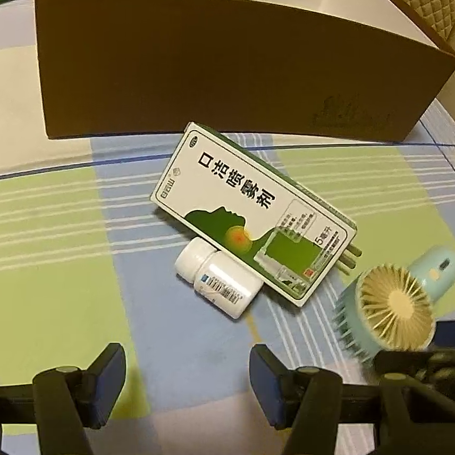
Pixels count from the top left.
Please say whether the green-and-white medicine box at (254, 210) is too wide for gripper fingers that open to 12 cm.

nope

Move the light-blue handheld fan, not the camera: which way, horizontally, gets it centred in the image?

left

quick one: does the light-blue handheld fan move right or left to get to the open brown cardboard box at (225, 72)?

left

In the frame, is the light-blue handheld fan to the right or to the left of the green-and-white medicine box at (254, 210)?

right

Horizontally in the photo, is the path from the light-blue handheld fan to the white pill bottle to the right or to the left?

left

